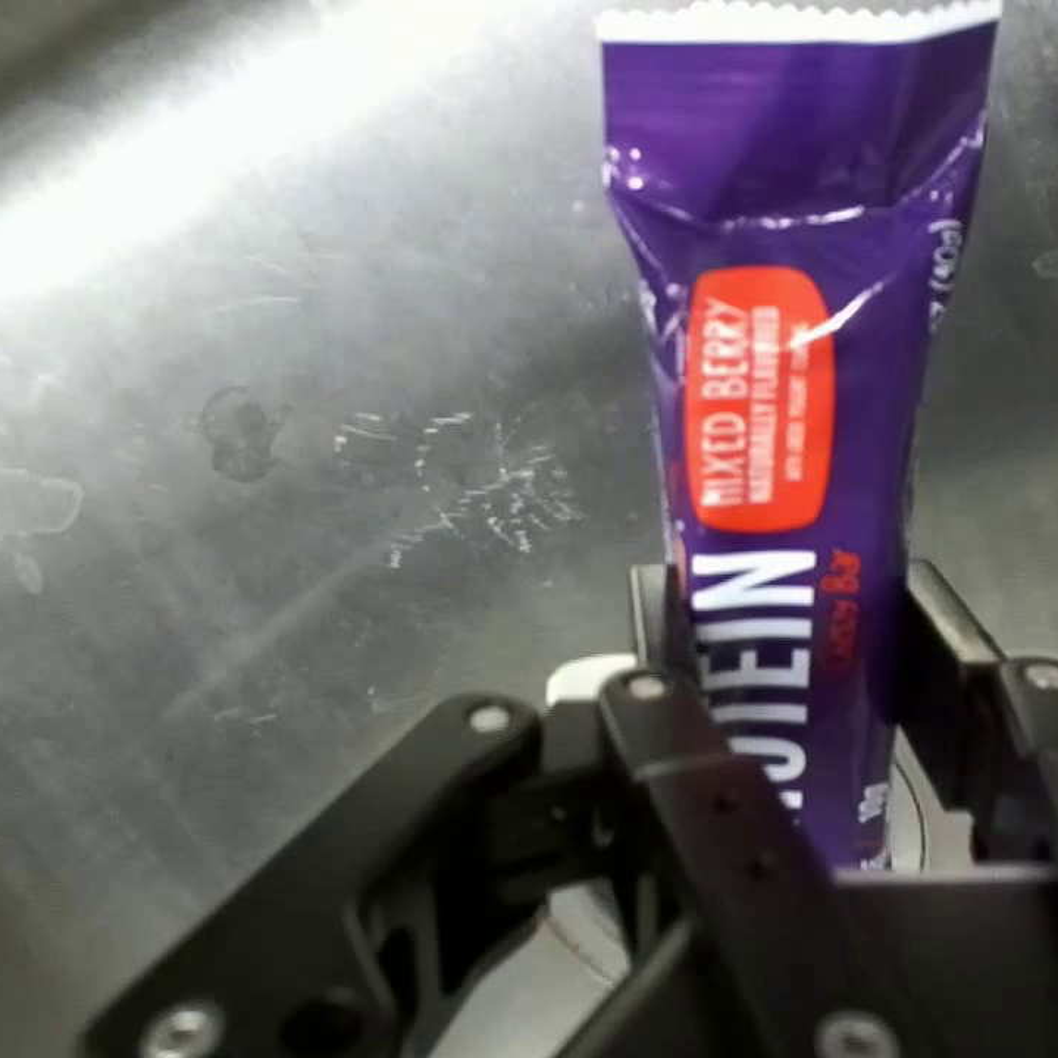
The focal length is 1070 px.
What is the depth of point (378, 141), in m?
0.239
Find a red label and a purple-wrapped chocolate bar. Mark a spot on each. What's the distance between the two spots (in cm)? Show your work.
Red label: pixel (758, 357), depth ≈ 13.4 cm
Purple-wrapped chocolate bar: pixel (791, 115), depth ≈ 12.1 cm
Difference in the image plane ≈ 2.5 cm
Depth difference = 13.4 - 12.1 = 1.3 cm
Total distance = √(difference in the image plane² + depth difference²) = √(2.5² + 1.3²) = 2.8 cm
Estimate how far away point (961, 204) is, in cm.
13.0
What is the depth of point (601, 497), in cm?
26.8
